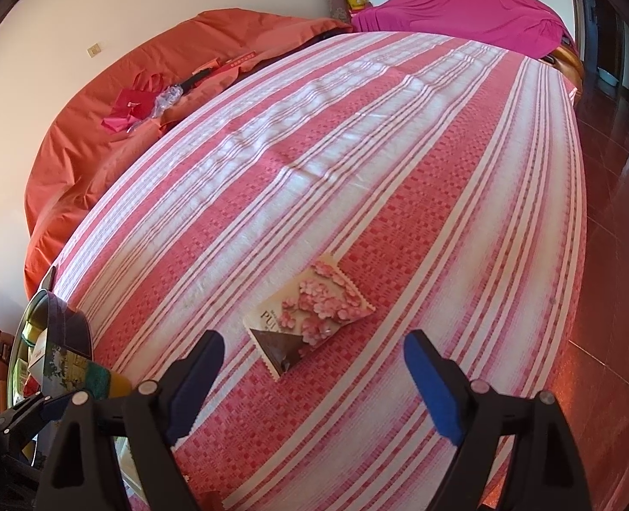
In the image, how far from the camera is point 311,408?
137 mm

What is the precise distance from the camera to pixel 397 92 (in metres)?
0.320

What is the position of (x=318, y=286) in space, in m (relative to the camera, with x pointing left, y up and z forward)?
(-0.002, -0.019, 0.162)

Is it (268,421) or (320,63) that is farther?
(320,63)

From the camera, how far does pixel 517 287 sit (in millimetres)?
138

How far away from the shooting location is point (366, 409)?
129 millimetres

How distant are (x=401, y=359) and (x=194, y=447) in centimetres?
15.6

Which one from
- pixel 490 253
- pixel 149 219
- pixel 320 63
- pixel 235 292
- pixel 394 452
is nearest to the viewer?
pixel 394 452

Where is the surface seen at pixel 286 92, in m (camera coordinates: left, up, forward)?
(0.050, 0.305, 0.422)

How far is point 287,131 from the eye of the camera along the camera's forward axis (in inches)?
12.66

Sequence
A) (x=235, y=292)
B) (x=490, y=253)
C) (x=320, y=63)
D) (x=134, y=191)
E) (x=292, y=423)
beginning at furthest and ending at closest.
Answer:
(x=320, y=63) > (x=134, y=191) > (x=235, y=292) > (x=490, y=253) > (x=292, y=423)

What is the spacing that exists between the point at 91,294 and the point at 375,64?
62.2 cm

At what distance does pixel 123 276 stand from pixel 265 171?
0.709 feet

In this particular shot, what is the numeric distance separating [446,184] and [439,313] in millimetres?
118

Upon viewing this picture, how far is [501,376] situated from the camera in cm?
11.4

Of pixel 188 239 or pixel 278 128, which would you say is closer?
pixel 188 239

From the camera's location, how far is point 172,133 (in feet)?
1.657

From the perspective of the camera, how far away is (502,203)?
0.176 meters

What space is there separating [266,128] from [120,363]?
347 mm

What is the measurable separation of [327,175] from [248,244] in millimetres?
99

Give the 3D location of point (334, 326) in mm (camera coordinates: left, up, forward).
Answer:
(-12, -42, 152)

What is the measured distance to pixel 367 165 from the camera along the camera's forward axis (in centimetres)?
24.0

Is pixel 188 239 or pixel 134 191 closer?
pixel 188 239
